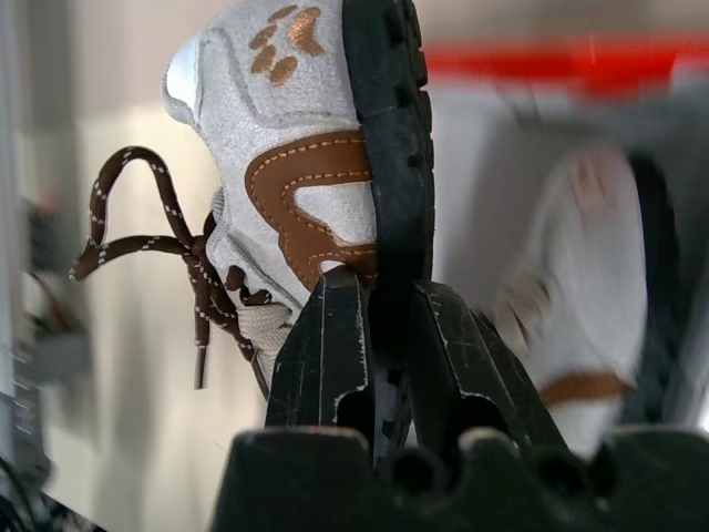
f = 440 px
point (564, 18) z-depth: 0.180 m
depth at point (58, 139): 0.385 m
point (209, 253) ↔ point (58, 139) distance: 0.361 m
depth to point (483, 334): 0.075 m
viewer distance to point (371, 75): 0.089 m
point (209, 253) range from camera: 0.122 m
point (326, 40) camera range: 0.094 m
